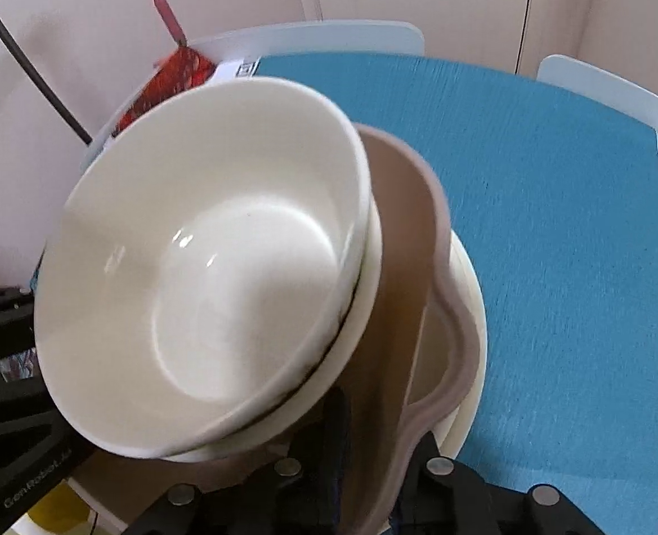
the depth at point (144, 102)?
11.0 inches
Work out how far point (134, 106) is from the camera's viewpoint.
10.6 inches
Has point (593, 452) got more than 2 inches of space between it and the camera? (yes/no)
yes
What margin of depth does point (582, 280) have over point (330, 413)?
2.8 inches
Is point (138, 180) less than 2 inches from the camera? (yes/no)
no
